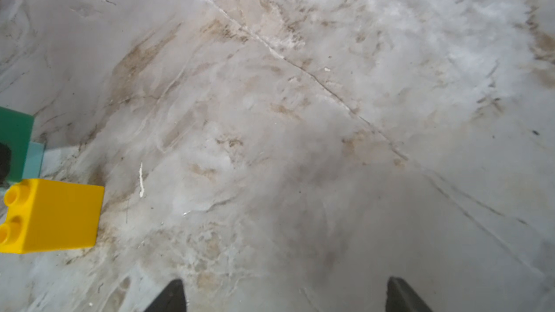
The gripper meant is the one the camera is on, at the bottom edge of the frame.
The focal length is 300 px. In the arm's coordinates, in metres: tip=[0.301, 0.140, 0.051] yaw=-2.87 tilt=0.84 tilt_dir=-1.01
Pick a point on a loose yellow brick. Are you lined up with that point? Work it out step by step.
Loose yellow brick: pixel (50, 215)
Going straight down, the gripper lands at: (315, 279)
Gap right in the image ≈ -0.123 m
Gap up in the image ≈ 0.024 m
Image right, in the arm's axes = (cos(yaw), sin(yaw)) = (cos(-2.87), sin(-2.87)) = (-0.963, -0.268)
Image up, in the arm's axes = (-sin(yaw), cos(yaw)) = (0.268, -0.963)
Move = gap right × image right + gap up × image up = -0.123 × (-0.963, -0.268) + 0.024 × (0.268, -0.963) = (0.125, 0.010) m
New position = tip + move = (0.301, 0.140) + (0.125, 0.010) = (0.426, 0.150) m
Length of the move = √(0.125² + 0.010²) = 0.125 m
Lined up (within 0.02 m)? 0.125 ≥ 0.02, so no
